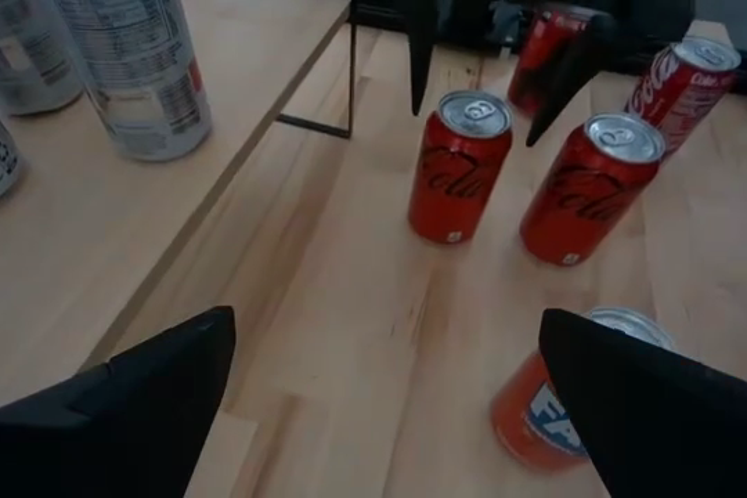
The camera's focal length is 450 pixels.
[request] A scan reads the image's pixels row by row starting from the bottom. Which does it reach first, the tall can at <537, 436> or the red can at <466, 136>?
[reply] the tall can
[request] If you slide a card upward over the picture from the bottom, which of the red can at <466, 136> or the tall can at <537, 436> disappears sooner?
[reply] the tall can
